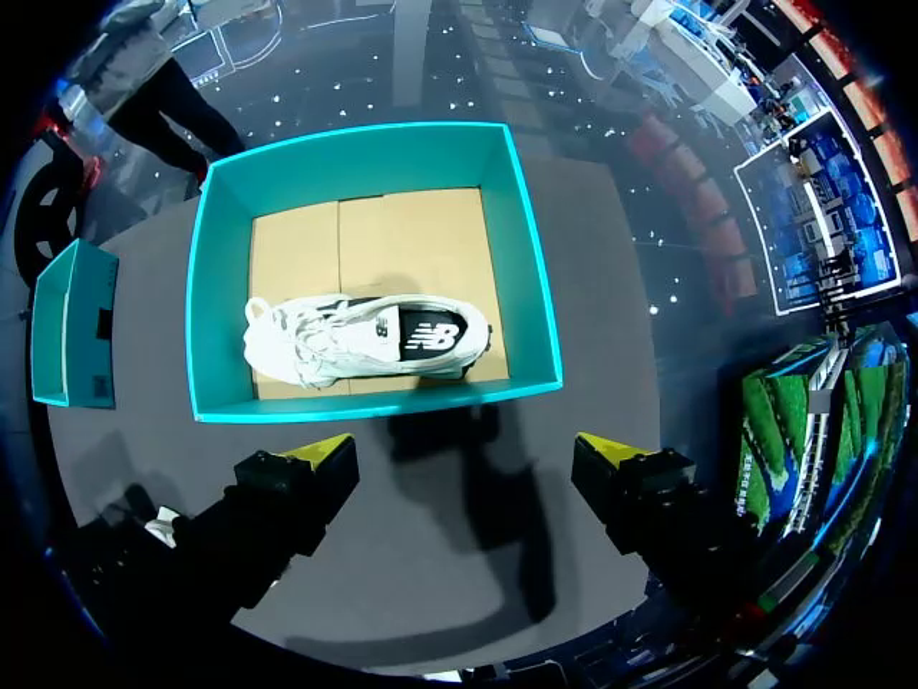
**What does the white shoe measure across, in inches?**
The real width of the white shoe is roughly 3.1 inches.

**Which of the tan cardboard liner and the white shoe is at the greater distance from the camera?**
Given the tan cardboard liner and the white shoe, the farther one from the lens is the tan cardboard liner.

